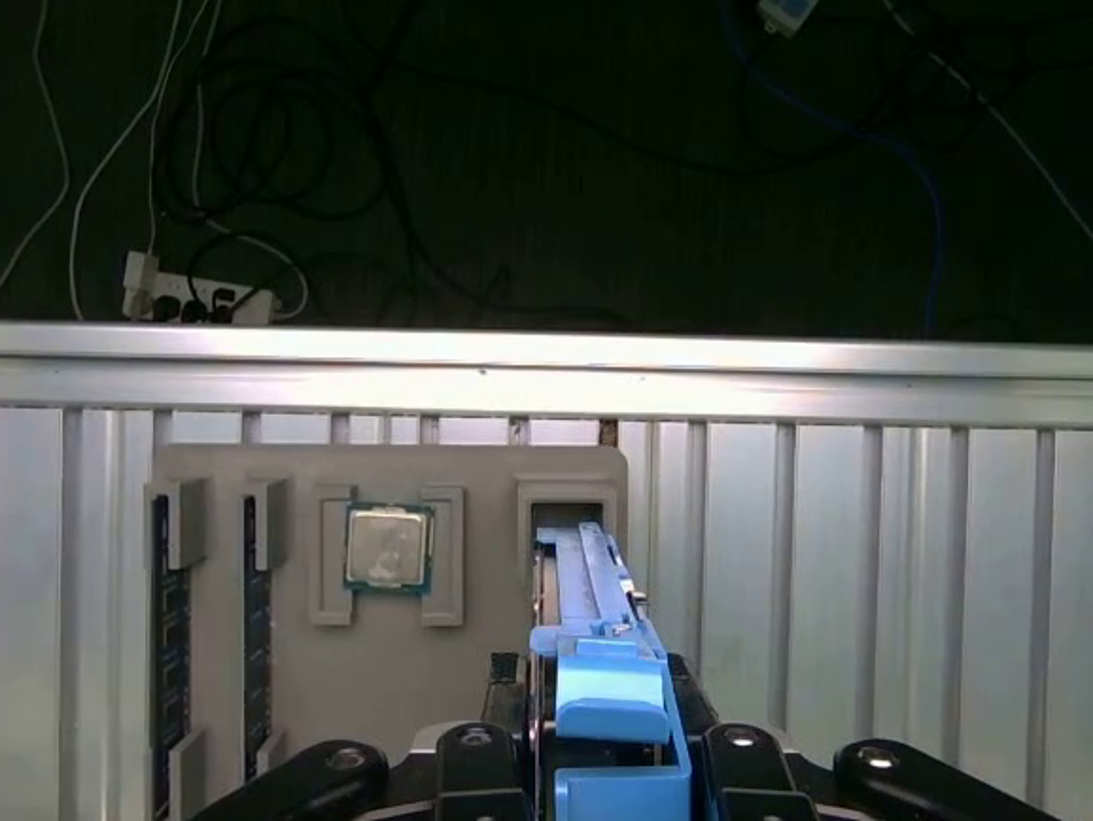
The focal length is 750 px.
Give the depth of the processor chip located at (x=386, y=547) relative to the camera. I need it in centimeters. 31.3 centimeters
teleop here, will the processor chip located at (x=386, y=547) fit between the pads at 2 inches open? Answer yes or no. yes
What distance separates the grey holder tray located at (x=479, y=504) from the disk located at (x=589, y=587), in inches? 5.5 inches
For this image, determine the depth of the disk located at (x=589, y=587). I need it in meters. 0.192 meters
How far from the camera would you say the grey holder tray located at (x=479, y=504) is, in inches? 12.8 inches
